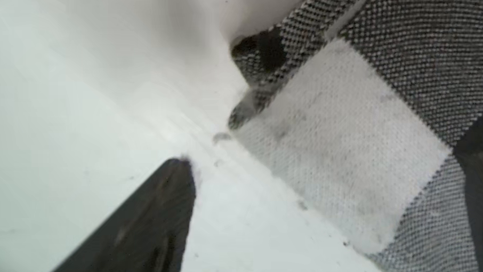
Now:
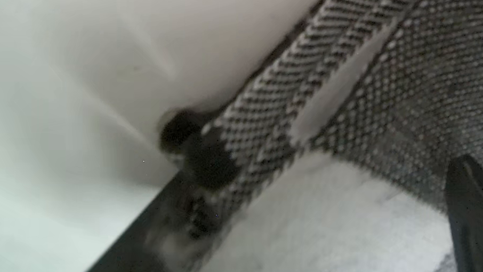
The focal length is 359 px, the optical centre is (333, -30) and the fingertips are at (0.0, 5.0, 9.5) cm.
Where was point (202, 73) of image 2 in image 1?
[264, 11]
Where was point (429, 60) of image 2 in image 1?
out of view
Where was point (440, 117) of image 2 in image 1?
[425, 46]
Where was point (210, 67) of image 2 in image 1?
[270, 7]
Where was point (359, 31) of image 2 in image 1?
out of view
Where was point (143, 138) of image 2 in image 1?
[225, 48]
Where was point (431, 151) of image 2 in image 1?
[420, 72]
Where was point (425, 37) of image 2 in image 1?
out of view
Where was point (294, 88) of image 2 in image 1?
[325, 14]
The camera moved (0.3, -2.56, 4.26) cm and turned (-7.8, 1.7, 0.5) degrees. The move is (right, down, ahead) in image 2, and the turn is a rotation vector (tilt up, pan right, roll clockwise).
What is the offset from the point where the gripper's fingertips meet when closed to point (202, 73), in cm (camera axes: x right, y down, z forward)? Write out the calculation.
In image 1: (264, 11)
Lens distortion: small
Corrected for the turn = (264, 11) rotated by (7.8, -1.7, -0.5) degrees = (253, -37)
Shift in y = -37 − 73 = -110 px
Pixels from centre = -37 − (-30) = -7 px
Depth = (focal length × move down − pixels from centre × move ahead) / shift = (359 × (-2.56) − (-7) × 4.26) / (-110) = (-919.04 − (-29.82)) / (-110) = -889.22 / (-110) = 8.1 cm
Right of the camera = (x − centre x) × depth / focal length = (202 − 333) × 8.1 / 359 = -3.0 cm
Down from the camera = (y − centre y) × depth / focal length = (73 − (-30)) × 8.1 / 359 = 2.3 cm
Offset = (right, down, depth) − fingertips = (-3.0, 2.3, 8.1) − (0.0, 5.0, 9.5) = (-3.0, -2.7, -1.4) cm
Is that point where the fingertips would close? no
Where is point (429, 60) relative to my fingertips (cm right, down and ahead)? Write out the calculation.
In image 1: out of view, so can't triangulate
Depth by eye ≈ 8.2 cm
Right of the camera ≈ 2.2 cm
Down from the camera ≈ 1.9 cm
Offset = (right, down, depth) − fingertips = (2.2, 1.9, 8.2) − (0.0, 5.0, 9.5) = (2.2, -3.1, -1.3) cm
Is that point where the fingertips would close? no
